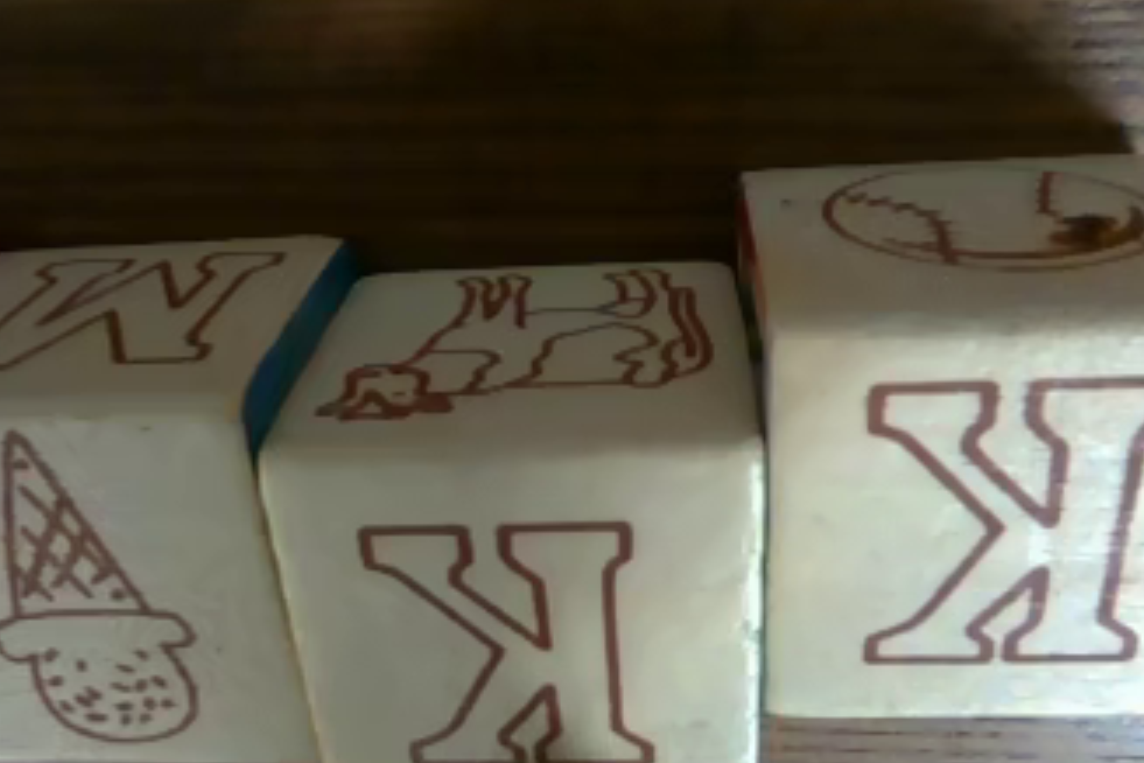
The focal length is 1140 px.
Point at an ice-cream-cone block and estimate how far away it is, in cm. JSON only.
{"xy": [19, 449], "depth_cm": 6.8}
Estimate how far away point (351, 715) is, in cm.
7.6
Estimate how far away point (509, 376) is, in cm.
7.2
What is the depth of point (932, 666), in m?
0.071
